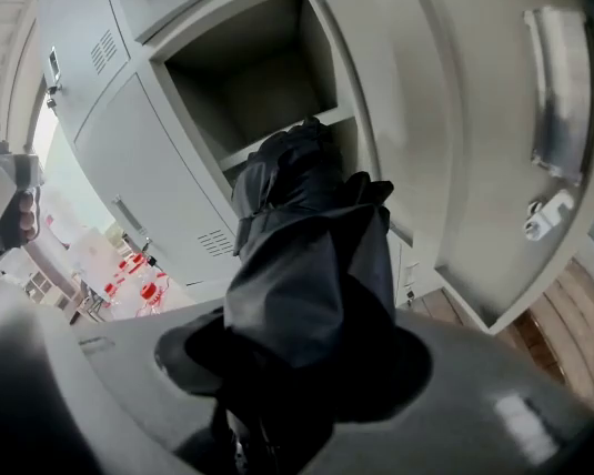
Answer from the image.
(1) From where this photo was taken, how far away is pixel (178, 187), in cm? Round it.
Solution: Approx. 26 centimetres.
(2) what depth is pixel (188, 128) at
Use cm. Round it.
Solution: Approx. 20 centimetres.
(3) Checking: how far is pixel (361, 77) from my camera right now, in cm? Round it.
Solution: Approx. 16 centimetres.
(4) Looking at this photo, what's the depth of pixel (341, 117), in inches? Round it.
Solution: Approx. 9 inches.
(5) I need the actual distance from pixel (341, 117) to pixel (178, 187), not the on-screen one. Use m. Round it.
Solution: Approx. 0.32 metres.
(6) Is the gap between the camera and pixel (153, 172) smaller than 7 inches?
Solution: No.
